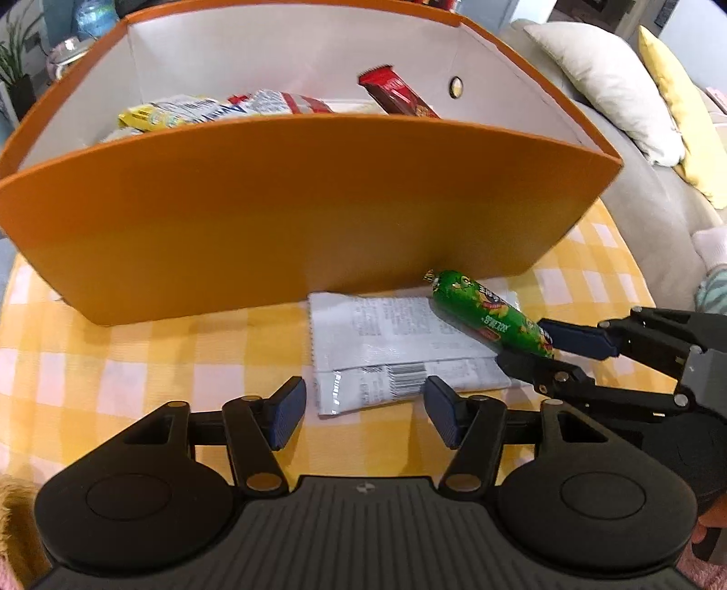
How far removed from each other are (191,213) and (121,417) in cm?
11.5

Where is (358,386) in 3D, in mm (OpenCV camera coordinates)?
(-4, 41, 164)

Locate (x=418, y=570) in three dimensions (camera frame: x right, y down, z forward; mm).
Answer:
(8, 40, 39)

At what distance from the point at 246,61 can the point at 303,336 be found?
0.233 m

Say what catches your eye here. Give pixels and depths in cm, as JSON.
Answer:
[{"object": "table", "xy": [136, 363], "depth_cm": 15.1}, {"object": "white packet", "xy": [400, 350], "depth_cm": 17.7}, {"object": "orange box", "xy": [296, 204], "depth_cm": 12.1}]

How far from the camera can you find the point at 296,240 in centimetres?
14.0

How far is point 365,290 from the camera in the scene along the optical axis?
7.66 inches

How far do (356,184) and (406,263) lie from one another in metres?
0.067

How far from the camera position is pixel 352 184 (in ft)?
0.389

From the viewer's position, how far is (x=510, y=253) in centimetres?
19.5

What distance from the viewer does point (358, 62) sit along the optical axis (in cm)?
24.7

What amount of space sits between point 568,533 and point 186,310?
185mm

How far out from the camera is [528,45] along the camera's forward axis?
1.830 feet

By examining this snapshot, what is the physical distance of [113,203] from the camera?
91 millimetres

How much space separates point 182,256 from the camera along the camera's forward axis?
5.07 inches

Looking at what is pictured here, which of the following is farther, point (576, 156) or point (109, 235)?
point (576, 156)

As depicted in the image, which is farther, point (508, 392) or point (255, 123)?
point (508, 392)

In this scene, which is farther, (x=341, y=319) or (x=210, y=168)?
(x=341, y=319)
